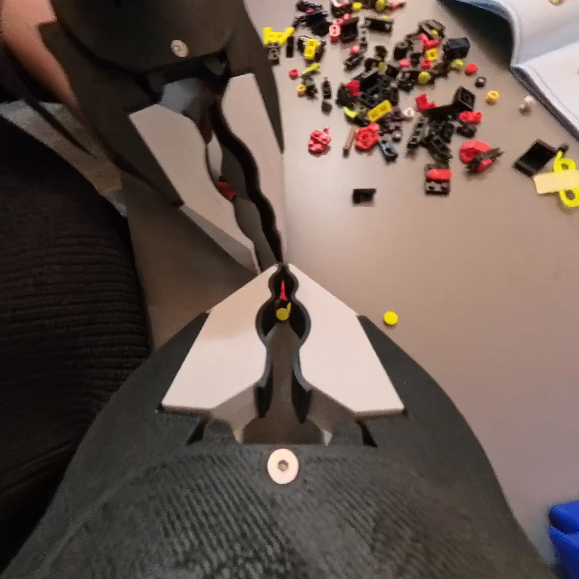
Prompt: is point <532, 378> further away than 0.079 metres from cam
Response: Yes

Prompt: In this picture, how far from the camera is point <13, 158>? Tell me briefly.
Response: The camera sees point <13, 158> at a depth of 0.157 metres.

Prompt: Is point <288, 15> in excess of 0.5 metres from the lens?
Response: No

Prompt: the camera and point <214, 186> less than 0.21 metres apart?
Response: Yes

